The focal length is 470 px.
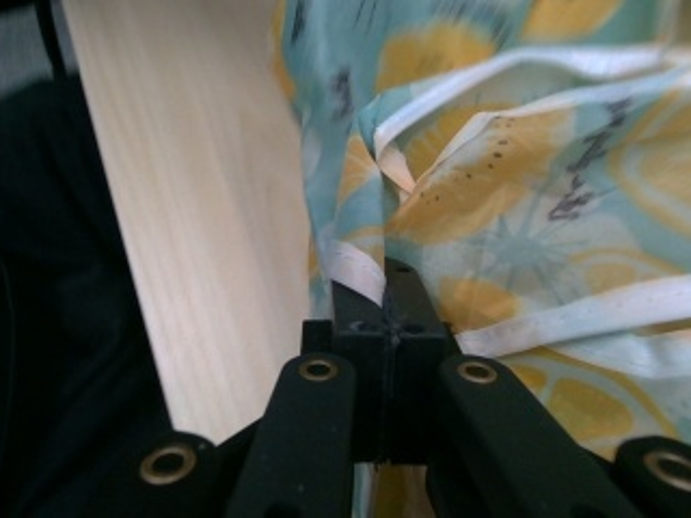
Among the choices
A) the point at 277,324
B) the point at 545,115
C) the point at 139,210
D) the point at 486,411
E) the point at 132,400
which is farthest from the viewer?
the point at 132,400

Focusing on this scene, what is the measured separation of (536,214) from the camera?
0.451ft

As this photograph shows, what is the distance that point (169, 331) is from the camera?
0.182 meters

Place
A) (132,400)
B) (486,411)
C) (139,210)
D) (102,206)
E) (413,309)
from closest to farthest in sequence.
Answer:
(486,411)
(413,309)
(139,210)
(132,400)
(102,206)

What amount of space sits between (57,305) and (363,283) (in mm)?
226

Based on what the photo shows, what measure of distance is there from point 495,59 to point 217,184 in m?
0.128

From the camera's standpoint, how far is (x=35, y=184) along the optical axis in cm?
27.6

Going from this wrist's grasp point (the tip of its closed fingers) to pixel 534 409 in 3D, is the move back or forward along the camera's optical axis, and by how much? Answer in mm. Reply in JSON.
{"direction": "back", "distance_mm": 50}

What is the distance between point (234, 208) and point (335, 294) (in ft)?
0.404

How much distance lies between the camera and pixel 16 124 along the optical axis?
0.293 m

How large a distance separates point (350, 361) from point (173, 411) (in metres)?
0.117

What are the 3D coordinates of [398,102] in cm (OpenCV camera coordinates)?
(1.4, -4.3, 12.9)

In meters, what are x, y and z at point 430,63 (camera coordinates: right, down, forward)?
(0.024, -0.056, 0.135)

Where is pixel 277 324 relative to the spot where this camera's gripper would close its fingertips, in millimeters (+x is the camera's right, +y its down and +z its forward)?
(-30, 19, 67)

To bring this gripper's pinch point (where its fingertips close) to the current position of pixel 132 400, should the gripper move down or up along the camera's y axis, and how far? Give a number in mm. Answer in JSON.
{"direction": "down", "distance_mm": 67}

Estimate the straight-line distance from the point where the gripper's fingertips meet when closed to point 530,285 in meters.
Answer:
0.057

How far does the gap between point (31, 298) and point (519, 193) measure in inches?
9.66

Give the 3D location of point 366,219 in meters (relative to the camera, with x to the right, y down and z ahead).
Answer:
(0.005, -0.009, 0.107)

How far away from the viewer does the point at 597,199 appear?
136 mm

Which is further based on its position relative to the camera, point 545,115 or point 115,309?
point 115,309

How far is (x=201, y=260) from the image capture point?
7.61 inches

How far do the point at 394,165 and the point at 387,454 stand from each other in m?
0.078

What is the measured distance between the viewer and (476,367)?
0.072 m

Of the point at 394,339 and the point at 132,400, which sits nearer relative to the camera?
the point at 394,339

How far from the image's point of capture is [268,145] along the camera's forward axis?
215 millimetres

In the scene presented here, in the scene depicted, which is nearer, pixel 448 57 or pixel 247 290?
pixel 448 57

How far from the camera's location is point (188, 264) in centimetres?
19.3
